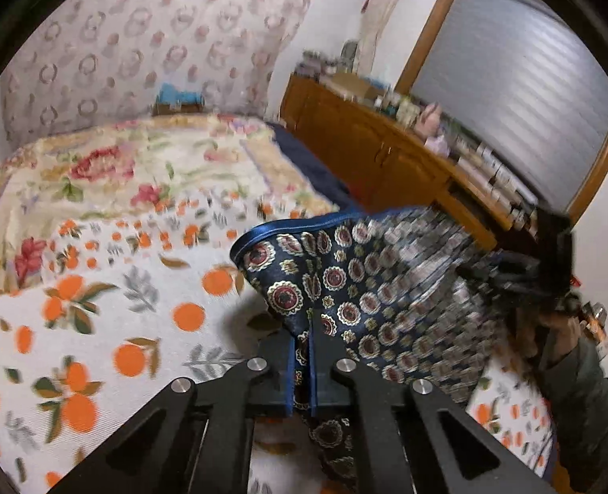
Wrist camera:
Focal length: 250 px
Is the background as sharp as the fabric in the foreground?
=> No, the background is blurrier than the foreground.
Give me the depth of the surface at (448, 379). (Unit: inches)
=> around 5.7 in
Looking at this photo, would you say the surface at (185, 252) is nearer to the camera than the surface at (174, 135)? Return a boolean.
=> true
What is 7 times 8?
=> 7 times 8 is 56.
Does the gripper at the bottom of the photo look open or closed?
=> It looks closed or nearly closed, with its fingers close together.
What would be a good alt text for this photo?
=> A gripper holds a dark blue patterned cloth above a floral bed in a room with a wooden cabinet.
